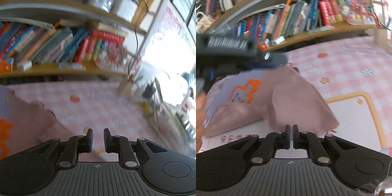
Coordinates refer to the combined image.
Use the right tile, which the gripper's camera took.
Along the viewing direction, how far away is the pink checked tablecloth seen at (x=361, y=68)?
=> 26.4 cm.
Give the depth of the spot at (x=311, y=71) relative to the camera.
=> 32.9 cm.
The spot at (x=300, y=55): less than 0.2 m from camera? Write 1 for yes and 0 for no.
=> 0
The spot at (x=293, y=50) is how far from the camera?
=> 47.3 cm.
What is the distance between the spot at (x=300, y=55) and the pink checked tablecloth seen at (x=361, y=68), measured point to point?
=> 23.9 cm.
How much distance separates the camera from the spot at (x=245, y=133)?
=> 25.2 cm.
